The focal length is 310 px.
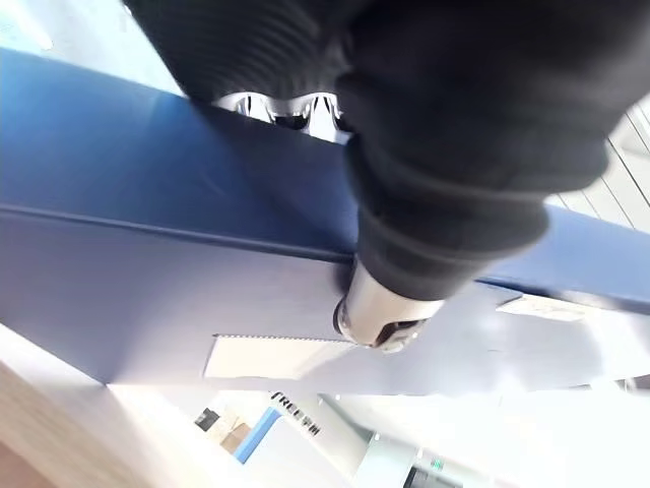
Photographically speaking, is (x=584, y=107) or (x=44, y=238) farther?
(x=44, y=238)

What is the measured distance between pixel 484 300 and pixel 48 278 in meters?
0.140

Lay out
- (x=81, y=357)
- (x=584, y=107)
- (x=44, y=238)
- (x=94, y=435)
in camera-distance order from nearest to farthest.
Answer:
(x=584, y=107), (x=44, y=238), (x=94, y=435), (x=81, y=357)

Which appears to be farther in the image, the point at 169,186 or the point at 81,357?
the point at 81,357

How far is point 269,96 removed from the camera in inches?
3.20

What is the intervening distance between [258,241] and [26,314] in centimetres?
8.7

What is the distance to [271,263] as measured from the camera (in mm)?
88

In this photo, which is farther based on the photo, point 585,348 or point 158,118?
point 585,348

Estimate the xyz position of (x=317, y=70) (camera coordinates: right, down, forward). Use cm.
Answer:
(-0.4, -3.7, 6.2)

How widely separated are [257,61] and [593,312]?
0.161 metres

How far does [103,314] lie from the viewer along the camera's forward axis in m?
0.105

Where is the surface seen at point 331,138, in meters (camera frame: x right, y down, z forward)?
(-0.001, -0.043, 0.115)

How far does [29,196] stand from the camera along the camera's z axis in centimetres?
6.9

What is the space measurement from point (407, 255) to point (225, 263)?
0.168 ft

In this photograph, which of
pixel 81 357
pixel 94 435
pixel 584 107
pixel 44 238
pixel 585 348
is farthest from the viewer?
pixel 585 348

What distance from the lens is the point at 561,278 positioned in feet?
0.383

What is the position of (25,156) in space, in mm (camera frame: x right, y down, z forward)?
(-74, -23, 73)

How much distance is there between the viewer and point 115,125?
8.3 cm

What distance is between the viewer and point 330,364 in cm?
16.4

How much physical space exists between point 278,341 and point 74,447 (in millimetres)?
76

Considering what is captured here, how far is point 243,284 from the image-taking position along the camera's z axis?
96 mm

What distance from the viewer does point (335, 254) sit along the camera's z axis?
8.9 cm

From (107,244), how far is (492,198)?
8.7cm
